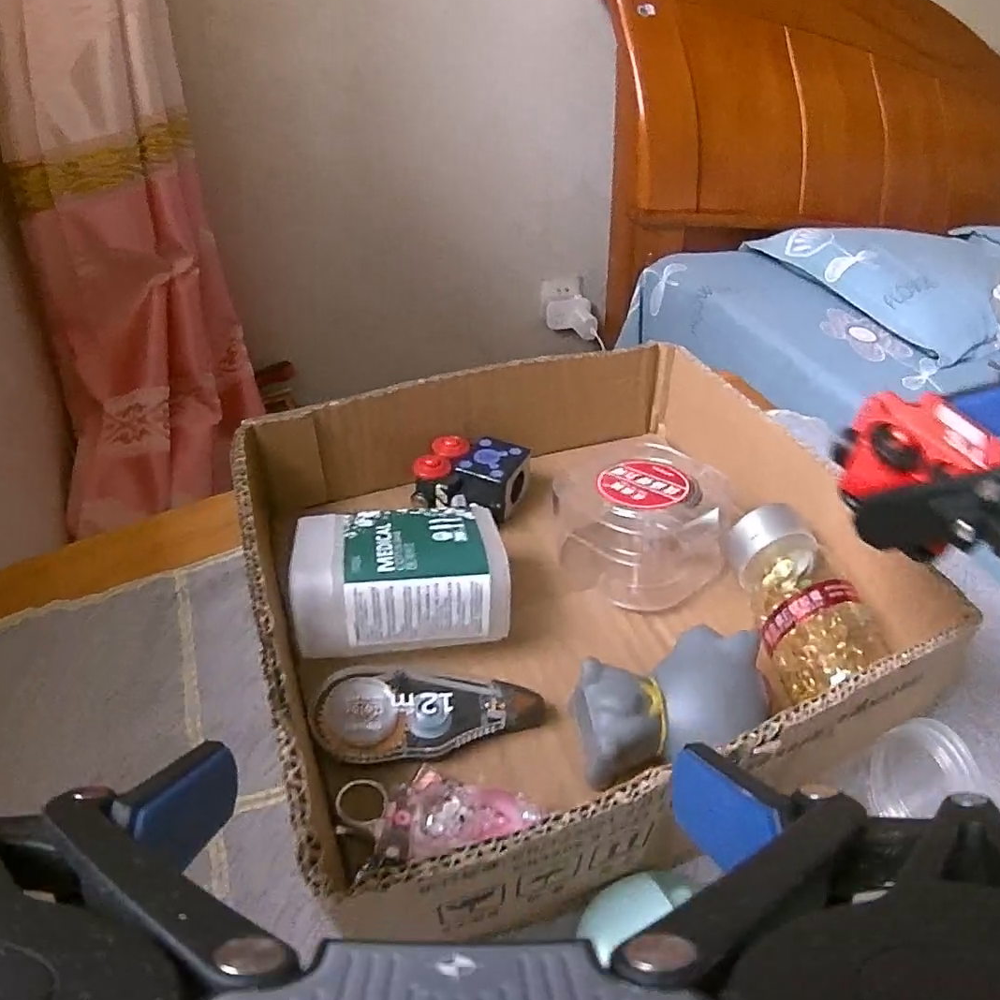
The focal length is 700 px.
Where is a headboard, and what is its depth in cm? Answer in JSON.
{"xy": [782, 93], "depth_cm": 90.8}
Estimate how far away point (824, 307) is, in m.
0.894
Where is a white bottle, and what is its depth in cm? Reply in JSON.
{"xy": [376, 579], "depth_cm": 25.3}
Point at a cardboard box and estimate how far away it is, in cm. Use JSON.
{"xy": [345, 452], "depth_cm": 35.7}
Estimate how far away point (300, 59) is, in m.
0.817
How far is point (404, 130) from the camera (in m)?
0.950
